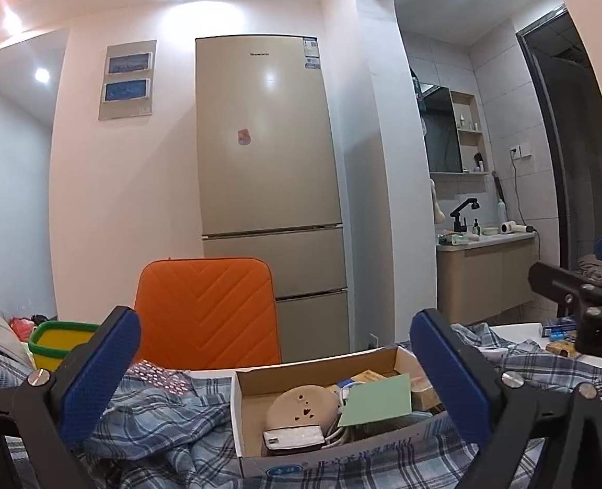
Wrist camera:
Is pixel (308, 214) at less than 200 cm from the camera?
Yes.
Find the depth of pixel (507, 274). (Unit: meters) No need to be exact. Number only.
1.52
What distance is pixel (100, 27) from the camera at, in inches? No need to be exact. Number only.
55
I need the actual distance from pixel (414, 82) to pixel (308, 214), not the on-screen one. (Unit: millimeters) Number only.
969
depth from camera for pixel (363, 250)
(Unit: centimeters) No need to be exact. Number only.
164
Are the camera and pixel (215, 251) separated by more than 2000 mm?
No.
